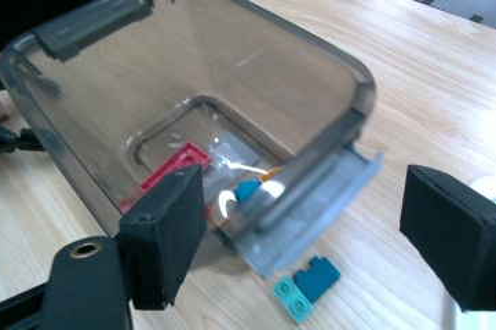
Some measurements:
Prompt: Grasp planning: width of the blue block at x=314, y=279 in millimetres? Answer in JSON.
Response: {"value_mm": 19}

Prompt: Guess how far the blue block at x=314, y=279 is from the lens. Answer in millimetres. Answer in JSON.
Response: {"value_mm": 223}

